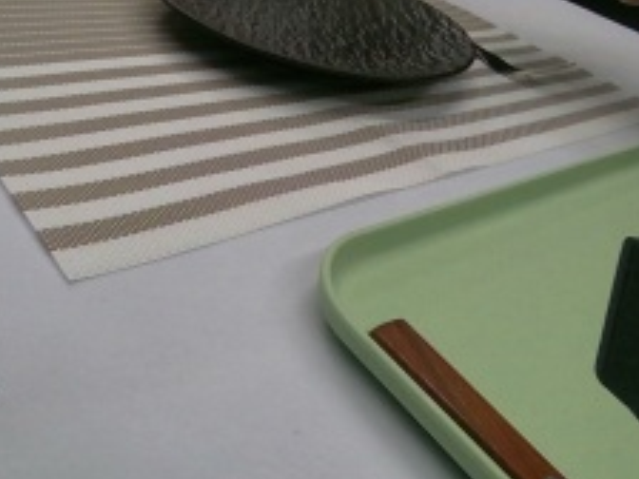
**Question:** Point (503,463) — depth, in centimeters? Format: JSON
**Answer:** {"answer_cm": 16.4}

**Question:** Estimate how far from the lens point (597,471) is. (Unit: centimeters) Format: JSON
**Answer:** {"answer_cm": 18.7}

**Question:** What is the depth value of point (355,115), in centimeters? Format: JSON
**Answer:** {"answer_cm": 33.8}

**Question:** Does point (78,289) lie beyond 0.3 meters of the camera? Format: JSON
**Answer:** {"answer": false}

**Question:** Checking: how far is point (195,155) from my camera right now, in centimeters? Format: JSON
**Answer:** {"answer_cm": 26.2}

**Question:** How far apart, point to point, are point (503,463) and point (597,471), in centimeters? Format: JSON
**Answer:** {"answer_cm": 4.0}

